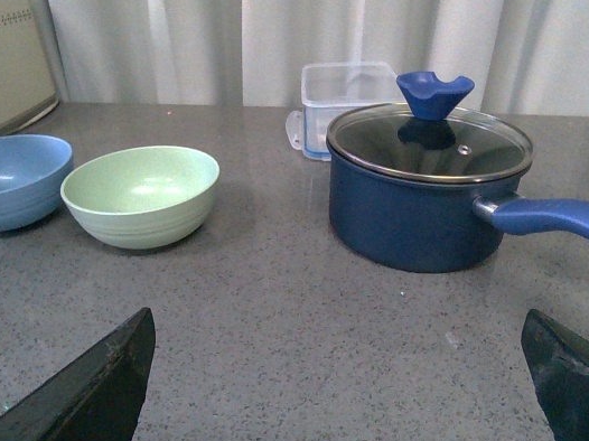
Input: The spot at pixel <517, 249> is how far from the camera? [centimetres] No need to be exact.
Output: About 39 cm from the camera.
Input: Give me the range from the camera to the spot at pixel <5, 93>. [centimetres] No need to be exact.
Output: 63 cm.
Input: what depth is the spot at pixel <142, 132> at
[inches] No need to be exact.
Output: It's 26 in away.
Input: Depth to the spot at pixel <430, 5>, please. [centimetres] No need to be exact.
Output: I'd estimate 67 cm.
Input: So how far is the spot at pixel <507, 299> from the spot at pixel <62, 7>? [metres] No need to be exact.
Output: Close to 0.75 m.
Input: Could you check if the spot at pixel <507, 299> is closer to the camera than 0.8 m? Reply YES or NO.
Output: YES.
